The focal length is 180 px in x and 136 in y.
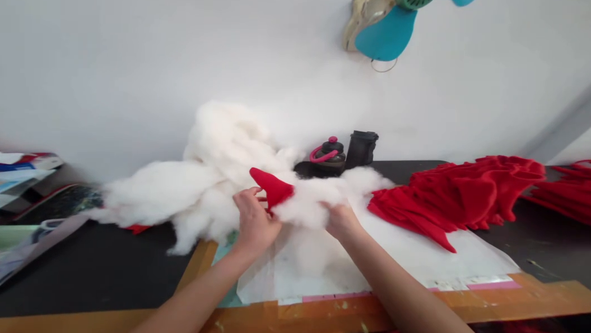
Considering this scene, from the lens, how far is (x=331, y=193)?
0.999 feet

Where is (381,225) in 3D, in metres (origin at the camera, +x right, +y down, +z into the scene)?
(0.202, 0.184, 0.428)

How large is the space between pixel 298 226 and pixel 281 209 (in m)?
0.050

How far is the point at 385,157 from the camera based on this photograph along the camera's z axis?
0.720 m

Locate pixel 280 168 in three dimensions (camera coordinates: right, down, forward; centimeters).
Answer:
(-3.9, 0.6, 44.9)

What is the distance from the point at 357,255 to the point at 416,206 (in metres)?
0.244

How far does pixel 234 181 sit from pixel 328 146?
36.7 centimetres

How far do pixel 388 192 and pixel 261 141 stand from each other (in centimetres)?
39.8

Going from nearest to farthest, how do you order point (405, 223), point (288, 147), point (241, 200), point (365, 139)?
point (241, 200) → point (405, 223) → point (365, 139) → point (288, 147)

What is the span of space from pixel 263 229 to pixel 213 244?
164mm

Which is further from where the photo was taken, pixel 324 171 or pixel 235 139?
pixel 324 171

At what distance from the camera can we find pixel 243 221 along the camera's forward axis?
0.294 m

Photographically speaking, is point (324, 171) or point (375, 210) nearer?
point (375, 210)

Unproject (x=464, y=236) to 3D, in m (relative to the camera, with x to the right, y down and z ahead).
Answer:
(0.382, 0.210, 0.418)

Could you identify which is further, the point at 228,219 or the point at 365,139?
the point at 365,139

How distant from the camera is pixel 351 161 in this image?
66.8 cm

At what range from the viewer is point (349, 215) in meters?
0.301

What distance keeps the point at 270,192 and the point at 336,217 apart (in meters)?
0.128

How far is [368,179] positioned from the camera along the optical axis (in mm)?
500

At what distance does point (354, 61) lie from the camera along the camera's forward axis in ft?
1.667

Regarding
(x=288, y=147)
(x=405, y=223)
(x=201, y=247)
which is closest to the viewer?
(x=201, y=247)

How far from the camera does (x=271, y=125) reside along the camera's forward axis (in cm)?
60.2

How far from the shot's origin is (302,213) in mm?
295
